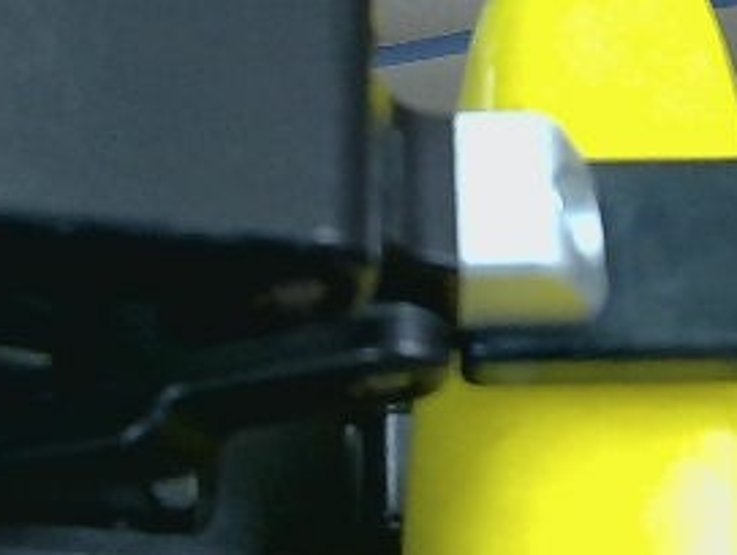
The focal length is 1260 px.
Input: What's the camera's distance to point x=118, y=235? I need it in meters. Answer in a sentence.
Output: That's 0.086 m.
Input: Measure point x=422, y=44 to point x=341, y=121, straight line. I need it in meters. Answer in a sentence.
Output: It comes to 0.484 m.
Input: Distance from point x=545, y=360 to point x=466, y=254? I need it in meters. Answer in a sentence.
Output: My estimate is 0.013 m.
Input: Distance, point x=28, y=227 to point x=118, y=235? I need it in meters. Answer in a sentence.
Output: It's about 0.006 m.
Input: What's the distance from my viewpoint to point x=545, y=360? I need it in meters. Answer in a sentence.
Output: I'd say 0.102 m.
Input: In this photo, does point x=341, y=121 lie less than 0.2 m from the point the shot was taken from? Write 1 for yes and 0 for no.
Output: 1
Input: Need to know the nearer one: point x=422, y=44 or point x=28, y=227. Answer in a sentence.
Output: Point x=28, y=227 is nearer the lens.
